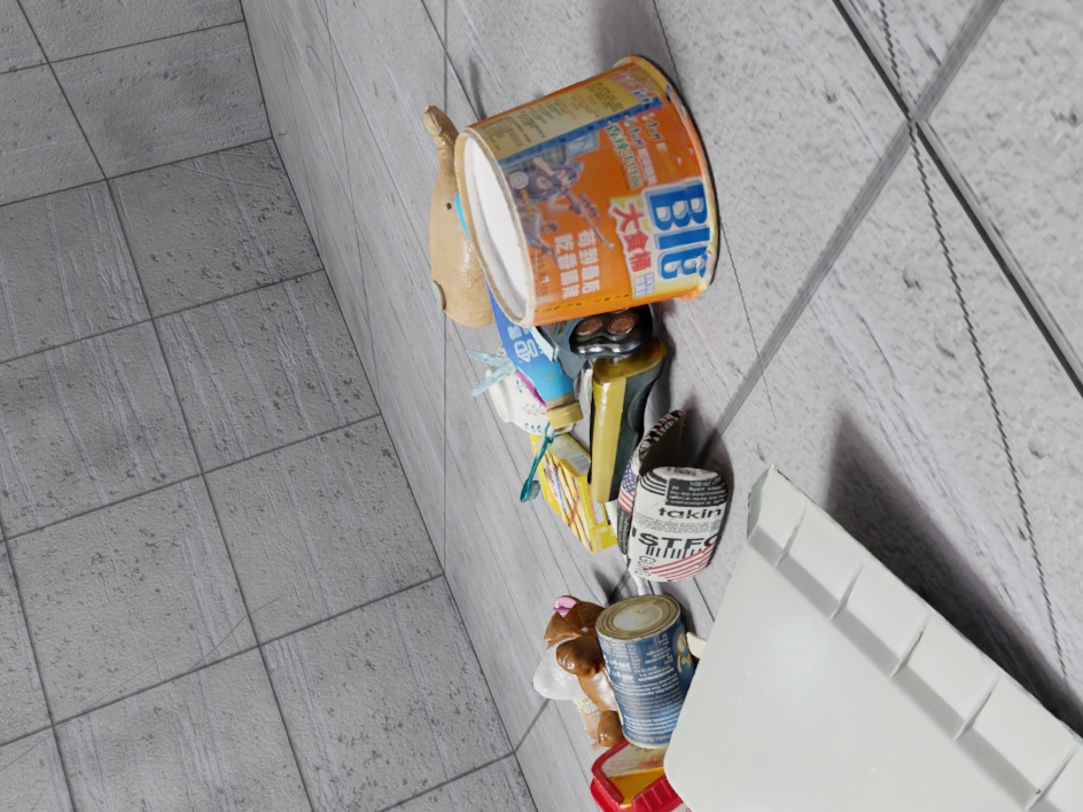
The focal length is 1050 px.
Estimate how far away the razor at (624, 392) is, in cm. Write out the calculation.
Edges: (590, 316), (615, 499)
True size across the line of sight ≈ 13.1 cm
Size in the image = √((615 - 590)² + (499 - 316)²) = 185 px
Distance from the camera = focal length · true size / size in the image = 1050 · 13.1 / 185 = 74.4 cm
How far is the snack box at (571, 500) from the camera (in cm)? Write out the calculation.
Edges: (555, 435), (593, 553)
True size across the line of sight ≈ 12.4 cm
Size in the image = √((593 - 555)² + (553 - 435)²) = 124 px
Distance from the camera = focal length · true size / size in the image = 1050 · 12.4 / 124 = 105.0 cm
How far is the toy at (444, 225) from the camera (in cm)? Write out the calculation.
Edges: (427, 108), (471, 328)
True size across the line of sight ≈ 21.1 cm
Size in the image = √((471 - 427)² + (328 - 108)²) = 224 px
Distance from the camera = focal length · true size / size in the image = 1050 · 21.1 / 224 = 98.9 cm
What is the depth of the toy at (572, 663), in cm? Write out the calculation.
Edges: (570, 595), (595, 750)
True size across the line of sight ≈ 15.7 cm
Size in the image = √((595 - 570)² + (750 - 595)²) = 157 px
Distance from the camera = focal length · true size / size in the image = 1050 · 15.7 / 157 = 105.0 cm
